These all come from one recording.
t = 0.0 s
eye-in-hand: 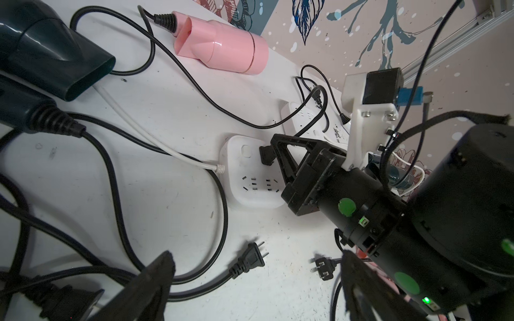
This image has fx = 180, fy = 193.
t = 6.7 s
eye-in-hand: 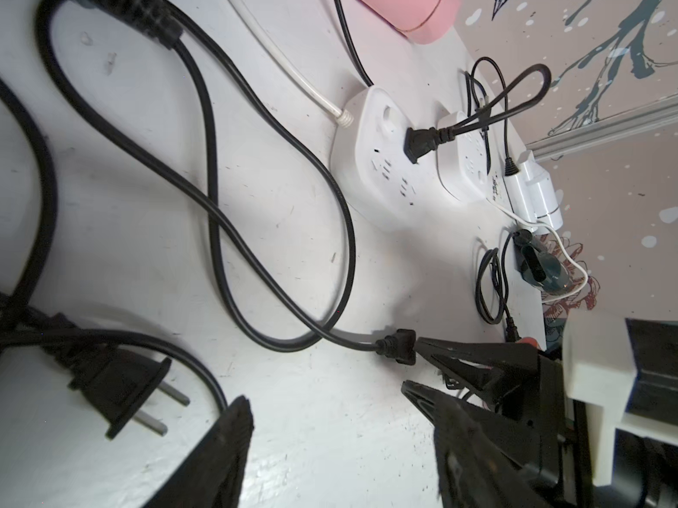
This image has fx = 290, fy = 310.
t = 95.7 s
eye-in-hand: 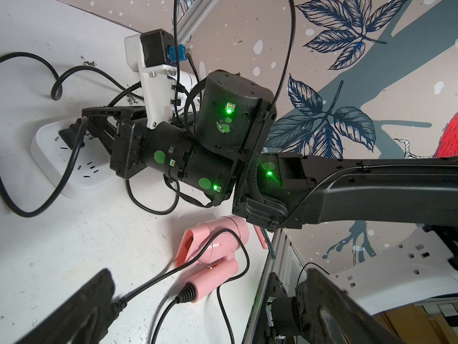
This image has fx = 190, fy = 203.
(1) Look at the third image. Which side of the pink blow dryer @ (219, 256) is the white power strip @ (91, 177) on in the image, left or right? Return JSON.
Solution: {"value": "left"}
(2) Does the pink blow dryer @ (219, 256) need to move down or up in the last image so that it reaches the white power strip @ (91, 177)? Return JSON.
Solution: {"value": "up"}
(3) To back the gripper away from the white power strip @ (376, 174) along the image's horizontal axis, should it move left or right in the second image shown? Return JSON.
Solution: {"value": "left"}
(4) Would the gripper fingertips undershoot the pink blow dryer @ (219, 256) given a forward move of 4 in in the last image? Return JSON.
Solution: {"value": true}
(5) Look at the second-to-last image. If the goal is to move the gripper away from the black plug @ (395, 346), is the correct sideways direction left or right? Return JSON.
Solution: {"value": "left"}
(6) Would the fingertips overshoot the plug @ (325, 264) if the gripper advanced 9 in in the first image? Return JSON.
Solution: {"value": true}
